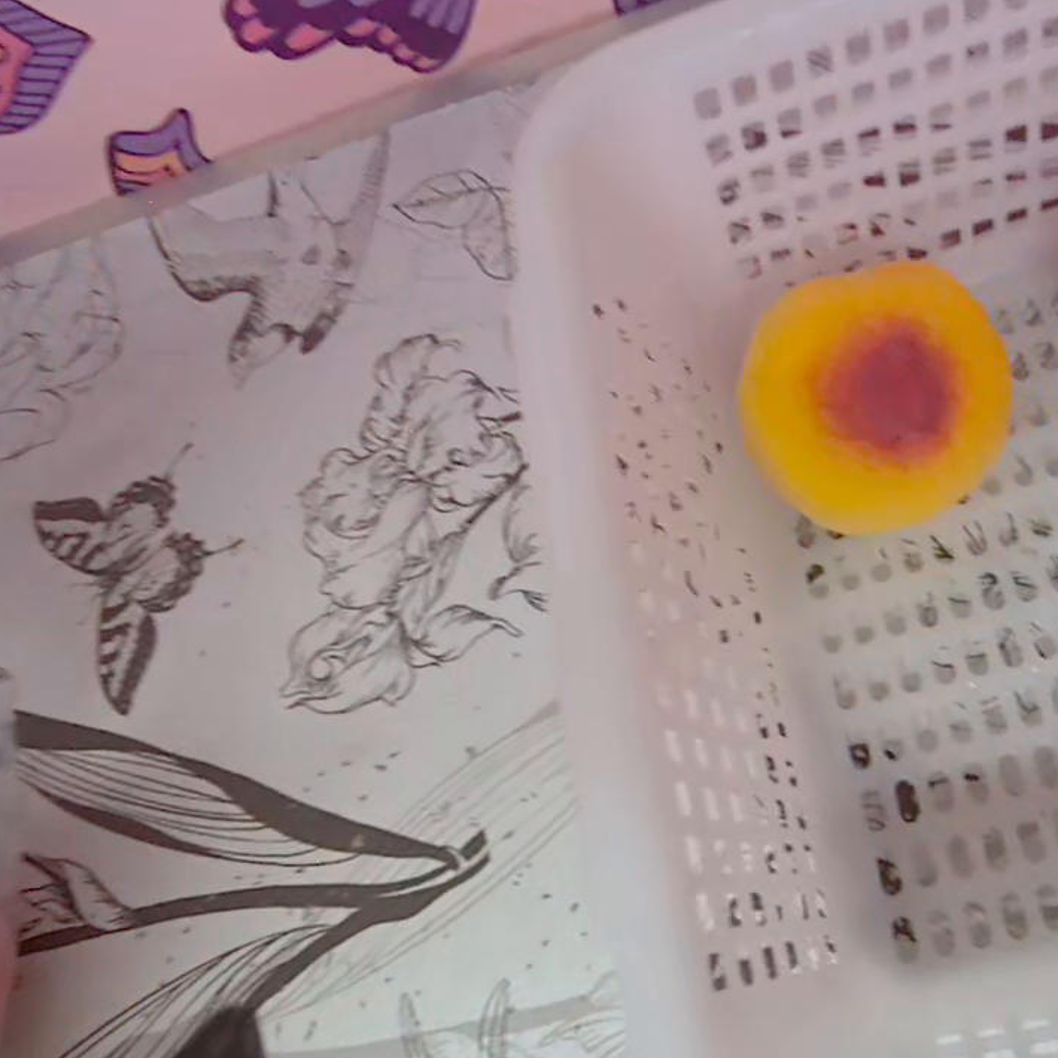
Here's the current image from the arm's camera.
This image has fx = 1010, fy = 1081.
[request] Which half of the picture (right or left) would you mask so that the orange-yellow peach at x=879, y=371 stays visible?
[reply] Left
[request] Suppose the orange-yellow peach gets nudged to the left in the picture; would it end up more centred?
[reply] Yes
